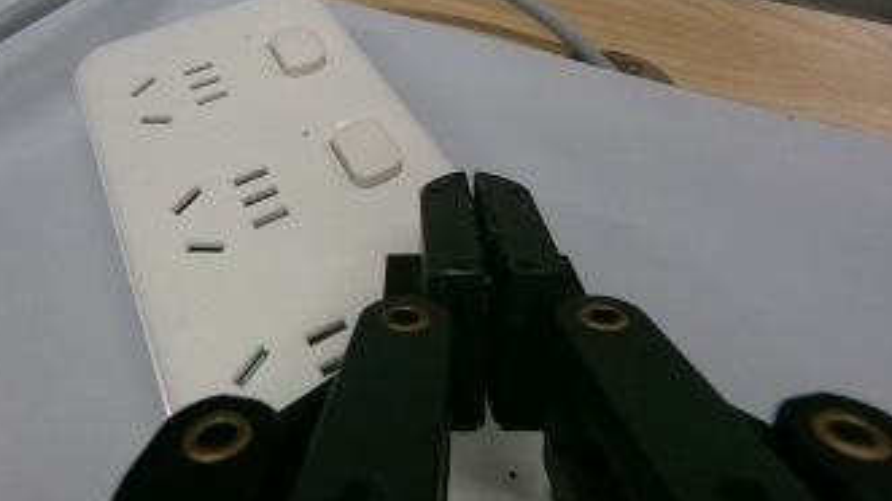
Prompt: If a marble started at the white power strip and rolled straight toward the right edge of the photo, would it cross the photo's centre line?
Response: yes

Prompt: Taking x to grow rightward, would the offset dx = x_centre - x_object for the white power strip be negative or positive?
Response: positive

